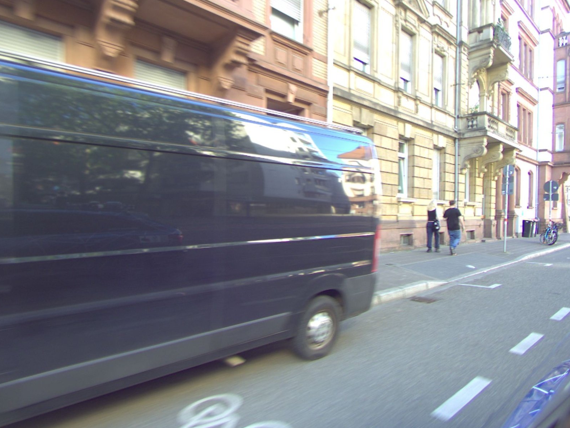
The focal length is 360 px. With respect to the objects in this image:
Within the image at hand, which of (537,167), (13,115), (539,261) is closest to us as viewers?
(13,115)

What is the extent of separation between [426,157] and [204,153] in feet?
42.3

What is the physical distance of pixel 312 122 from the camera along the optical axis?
3707mm

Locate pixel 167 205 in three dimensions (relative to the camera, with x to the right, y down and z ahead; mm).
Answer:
(-853, -61, 2522)

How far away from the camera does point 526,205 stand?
77.3 feet

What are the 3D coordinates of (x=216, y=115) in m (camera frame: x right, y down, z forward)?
(-0.56, -0.77, 2.85)

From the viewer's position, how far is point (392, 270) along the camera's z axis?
8.67 metres

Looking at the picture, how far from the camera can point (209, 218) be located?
9.09 ft

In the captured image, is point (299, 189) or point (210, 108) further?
point (299, 189)

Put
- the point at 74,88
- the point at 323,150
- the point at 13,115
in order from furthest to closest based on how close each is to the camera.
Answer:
1. the point at 323,150
2. the point at 74,88
3. the point at 13,115

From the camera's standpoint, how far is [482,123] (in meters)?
15.5

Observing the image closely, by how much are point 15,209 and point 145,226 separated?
75cm

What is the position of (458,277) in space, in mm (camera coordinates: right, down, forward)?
(4128, 1453, 8886)

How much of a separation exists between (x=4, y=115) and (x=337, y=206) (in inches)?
115

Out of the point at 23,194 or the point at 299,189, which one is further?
the point at 299,189

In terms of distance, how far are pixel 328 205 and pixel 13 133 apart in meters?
2.69

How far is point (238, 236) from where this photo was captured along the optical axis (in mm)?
2966

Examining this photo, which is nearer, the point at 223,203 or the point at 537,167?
the point at 223,203

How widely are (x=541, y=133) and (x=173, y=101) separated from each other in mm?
29680

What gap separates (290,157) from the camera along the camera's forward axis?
132 inches

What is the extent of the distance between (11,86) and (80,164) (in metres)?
0.54

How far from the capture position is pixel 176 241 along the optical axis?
2555 millimetres

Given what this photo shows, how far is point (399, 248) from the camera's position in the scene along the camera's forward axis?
41.2ft
